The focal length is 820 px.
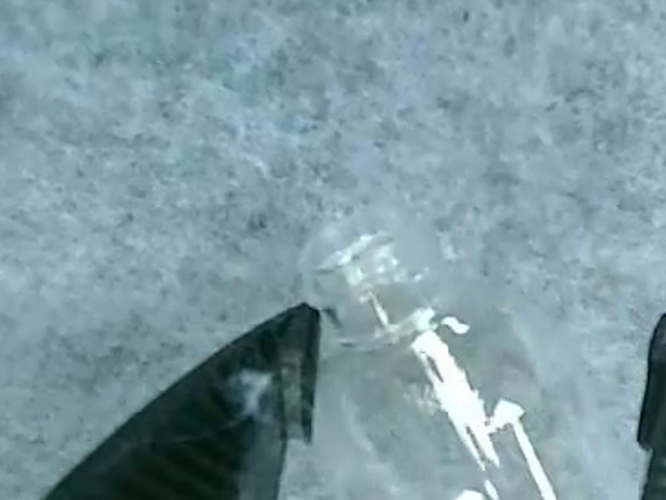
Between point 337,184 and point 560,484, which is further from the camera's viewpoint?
point 560,484

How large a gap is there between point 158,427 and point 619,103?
0.079m

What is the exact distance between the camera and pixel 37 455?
157 millimetres

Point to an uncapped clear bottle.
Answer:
(440, 444)

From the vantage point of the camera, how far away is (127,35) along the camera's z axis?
0.395ft

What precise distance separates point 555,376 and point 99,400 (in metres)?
0.080

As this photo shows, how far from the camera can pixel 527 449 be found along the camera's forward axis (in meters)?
0.152

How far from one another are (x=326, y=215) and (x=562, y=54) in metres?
0.044

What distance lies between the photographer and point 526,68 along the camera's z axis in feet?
0.390

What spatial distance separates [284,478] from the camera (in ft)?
0.519

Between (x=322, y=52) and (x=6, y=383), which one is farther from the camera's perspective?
(x=6, y=383)

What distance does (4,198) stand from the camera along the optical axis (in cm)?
13.4

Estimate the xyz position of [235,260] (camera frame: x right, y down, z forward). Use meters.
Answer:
(-0.016, 0.002, 0.137)

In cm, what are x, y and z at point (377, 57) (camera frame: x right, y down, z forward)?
(0.7, -2.8, 11.9)

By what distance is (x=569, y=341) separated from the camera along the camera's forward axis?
141 mm

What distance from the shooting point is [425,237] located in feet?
0.436

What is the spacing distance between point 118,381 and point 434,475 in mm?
59
